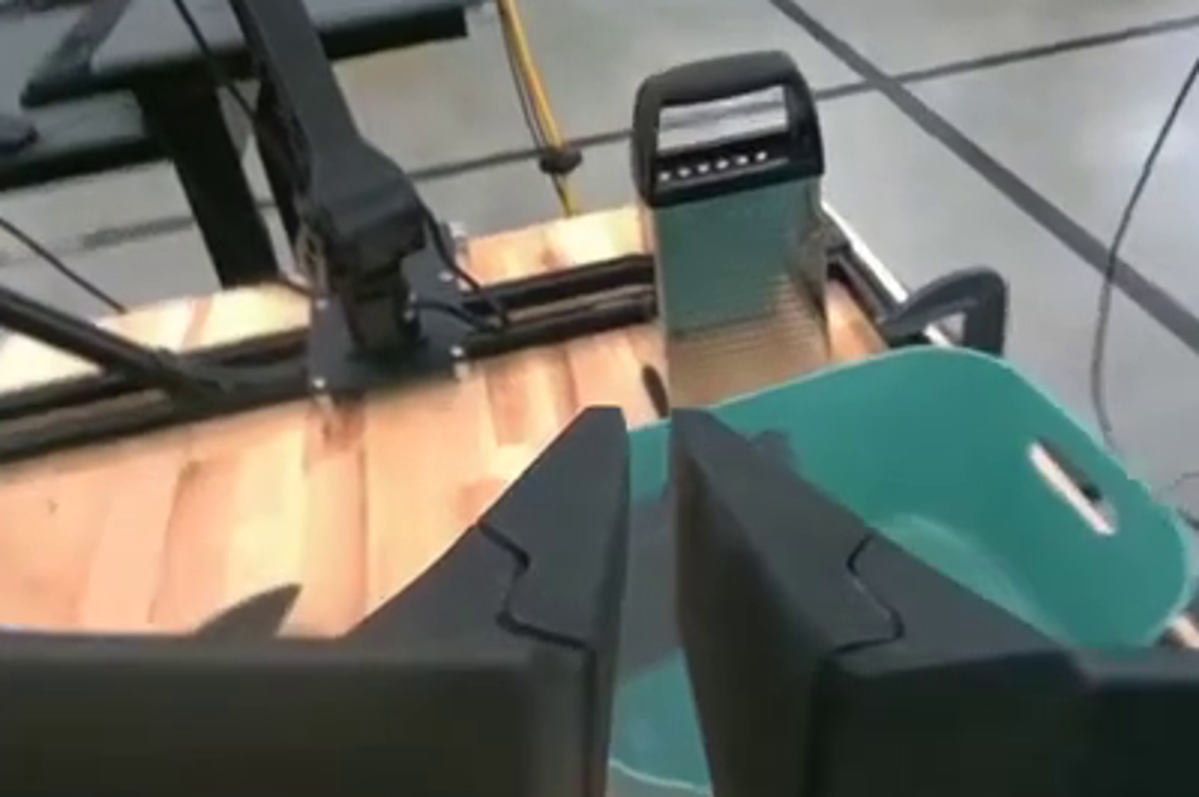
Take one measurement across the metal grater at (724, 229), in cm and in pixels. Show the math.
Real size ≈ 11.3 cm
Endpoints: (648, 241), (823, 215)
Size in the image = √((823 - 648)² + (241 - 215)²) = 177 px
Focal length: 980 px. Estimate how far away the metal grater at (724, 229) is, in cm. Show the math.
Distance = focal length × real size / size in the image = 980 × 11.3 / 177 = 62.6 cm
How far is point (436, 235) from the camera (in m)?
0.801
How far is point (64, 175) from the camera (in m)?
1.119
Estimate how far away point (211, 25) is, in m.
1.119
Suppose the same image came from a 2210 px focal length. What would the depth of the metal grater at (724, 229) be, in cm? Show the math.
Distance = focal length × real size / size in the image = 2210 × 11.3 / 177 = 141.1 cm
